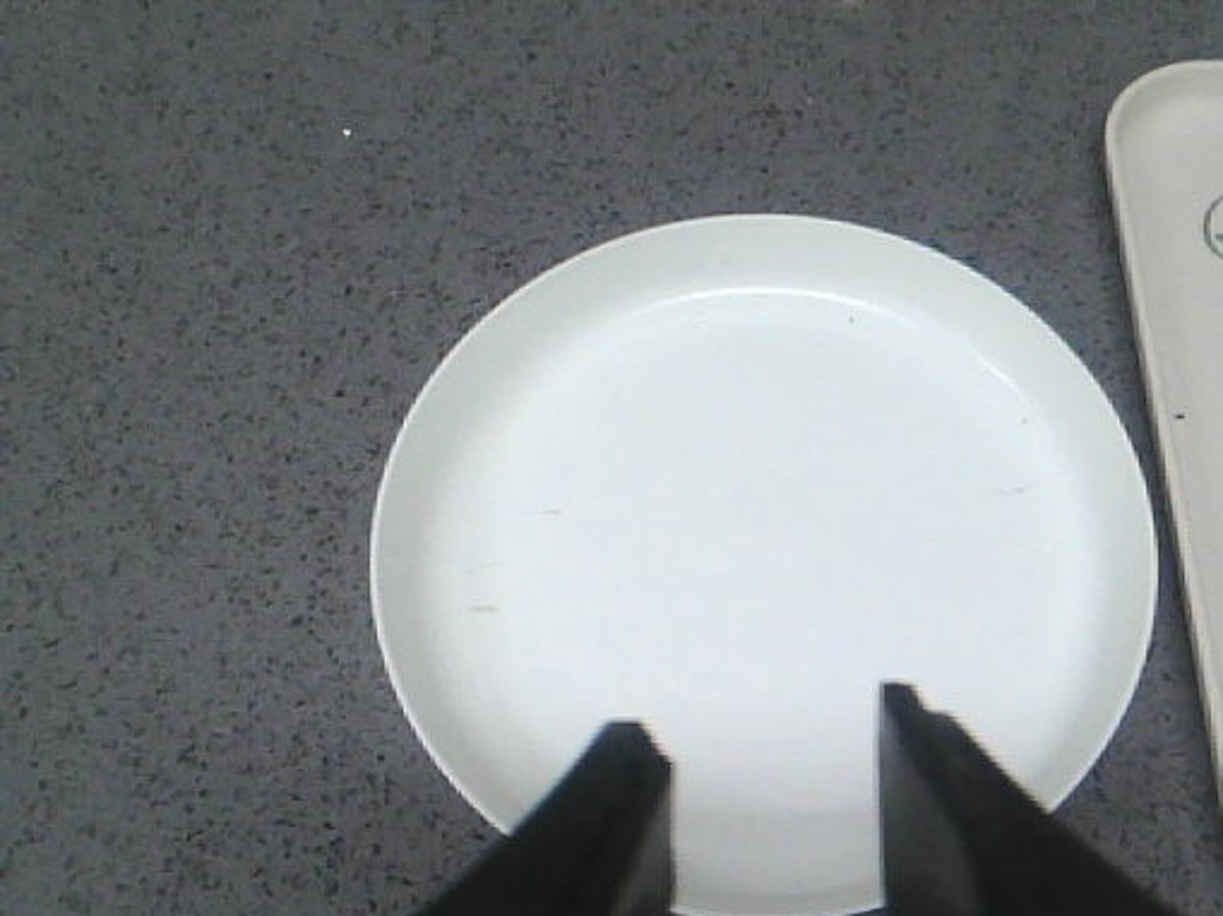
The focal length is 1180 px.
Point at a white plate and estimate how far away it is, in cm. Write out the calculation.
Location: (750, 470)
Edges: (429, 749), (1088, 375)
Span in pixels = sqrt((1088 - 429)**2 + (749 - 375)**2) = 758 px
Physical span ~ 18.2 cm
Depth = focal length * physical span / span in pixels = 1180 * 18.2 / 758 = 28.3 cm
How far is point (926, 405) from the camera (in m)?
0.317
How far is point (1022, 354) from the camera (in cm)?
30.9
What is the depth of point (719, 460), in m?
0.312
